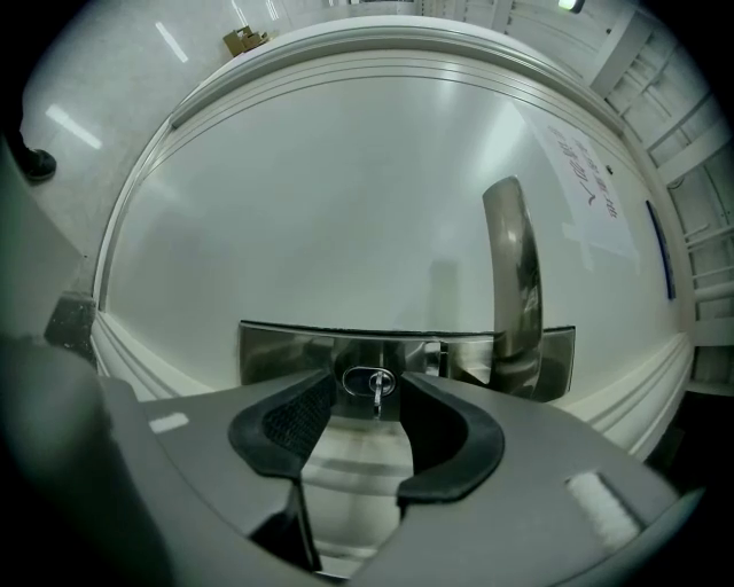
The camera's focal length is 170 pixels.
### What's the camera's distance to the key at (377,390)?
11.3cm

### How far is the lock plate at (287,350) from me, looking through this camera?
12.6cm

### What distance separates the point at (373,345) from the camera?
12.1cm

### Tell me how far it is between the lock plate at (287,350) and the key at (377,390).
7.6cm

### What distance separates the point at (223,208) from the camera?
16.6cm

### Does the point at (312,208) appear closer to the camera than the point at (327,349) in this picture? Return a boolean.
false

